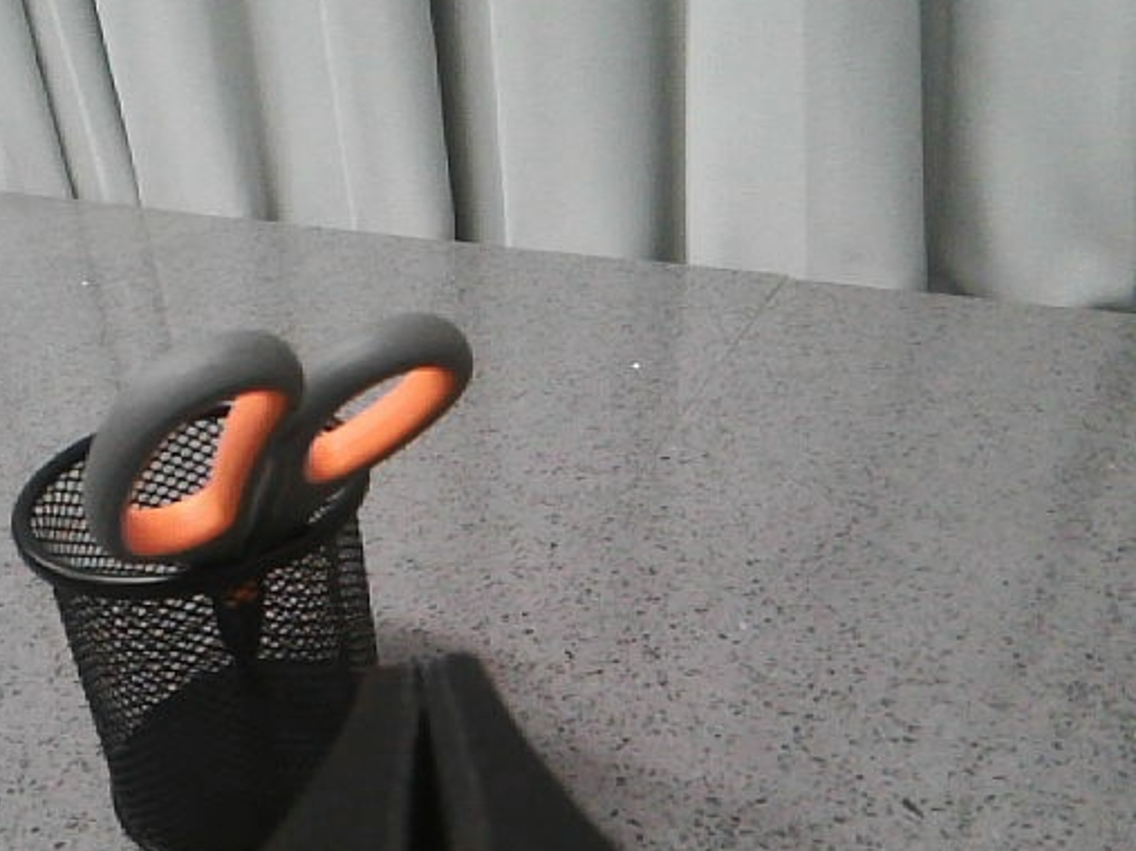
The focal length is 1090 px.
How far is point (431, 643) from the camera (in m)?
0.36
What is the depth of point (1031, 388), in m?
0.48
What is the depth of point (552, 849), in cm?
7.7
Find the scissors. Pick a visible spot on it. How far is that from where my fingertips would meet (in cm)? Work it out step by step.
Where the fingertips would meet: at (434, 742), depth ≈ 11.7 cm
Scissors: at (287, 457), depth ≈ 21.6 cm
Forward = object depth - fingertip depth = 21.6 - 11.7 = 9.9 cm
Right of the fingertips ≈ -2.8 cm
Down from the fingertips ≈ -2.9 cm
Straight-line distance = √(forward² + right² + down²) = √(9.9² + (-2.8)² + (-2.9)²) = 10.7 cm
